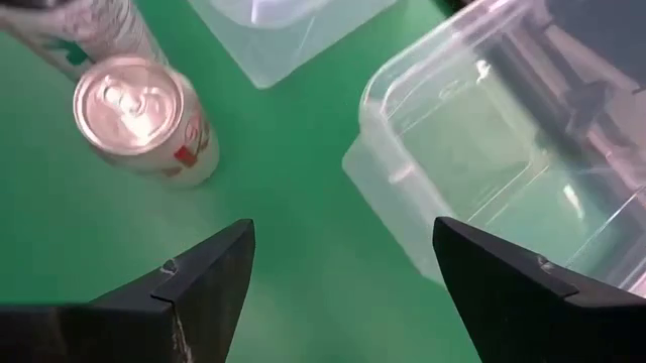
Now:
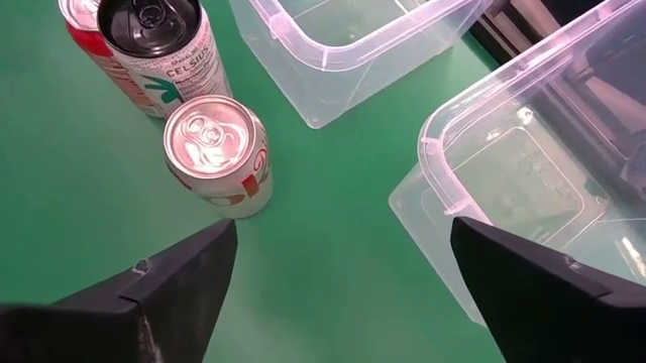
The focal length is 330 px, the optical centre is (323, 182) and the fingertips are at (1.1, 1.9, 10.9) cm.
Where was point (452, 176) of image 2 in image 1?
[394, 143]
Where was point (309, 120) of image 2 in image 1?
[256, 79]
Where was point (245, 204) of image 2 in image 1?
[186, 175]
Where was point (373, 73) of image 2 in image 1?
[319, 27]
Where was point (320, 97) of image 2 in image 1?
[262, 55]
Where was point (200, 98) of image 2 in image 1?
[112, 60]
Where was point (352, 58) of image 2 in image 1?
[289, 14]
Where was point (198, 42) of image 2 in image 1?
out of view
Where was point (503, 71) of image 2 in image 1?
[456, 20]
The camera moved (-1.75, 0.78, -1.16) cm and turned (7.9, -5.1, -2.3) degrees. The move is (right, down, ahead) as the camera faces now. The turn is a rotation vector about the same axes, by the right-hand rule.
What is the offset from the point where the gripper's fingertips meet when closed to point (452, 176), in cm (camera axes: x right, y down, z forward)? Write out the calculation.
Match in image 1: (394, 143)
Lens distortion: small
Without the rotation = (394, 143) rotated by (-7.9, 5.1, 2.3) degrees = (426, 192)
Disparity in x = 426 - 452 = -26 px
Pixels from centre = 426 - 323 = 103 px
Depth = (focal length · move right - pixels from centre · move ahead) / disparity = (330 · (-1.75) - 103 · (-1.16)) / (-26) = (-577.5 - (-119.48)) / (-26) = -458.02 / (-26) = 17.6 cm
Right of the camera = (x - centre x) · depth / focal length = (452 - 323) · 17.6 / 330 = 6.9 cm
Down from the camera = (y - centre y) · depth / focal length = (176 - 182) · 17.6 / 330 = -0.3 cm
From the fingertips = (right, down, depth) - fingertips = (6.9, -0.3, 17.6) - (1.1, 1.9, 10.9) = (5.8, -2.2, 6.7) cm
Between the fingers? no
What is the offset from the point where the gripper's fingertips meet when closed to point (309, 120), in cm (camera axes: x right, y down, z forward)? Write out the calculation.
Match in image 1: (256, 79)
Lens distortion: small
Without the rotation = (256, 79) rotated by (-7.9, 5.1, 2.3) degrees = (291, 126)
Disparity in x = 291 - 309 = -18 px
Pixels from centre = 291 - 323 = -32 px
Depth = (focal length · move right - pixels from centre · move ahead) / disparity = (330 · (-1.75) - (-32) · (-1.16)) / (-18) = (-577.5 - 37.12) / (-18) = -614.62 / (-18) = 34.1 cm
Right of the camera = (x - centre x) · depth / focal length = (309 - 323) · 34.1 / 330 = -1.4 cm
Down from the camera = (y - centre y) · depth / focal length = (120 - 182) · 34.1 / 330 = -6.4 cm
From the fingertips = (right, down, depth) - fingertips = (-1.4, -6.4, 34.1) - (1.1, 1.9, 10.9) = (-2.5, -8.3, 23.2) cm
Between the fingers? no
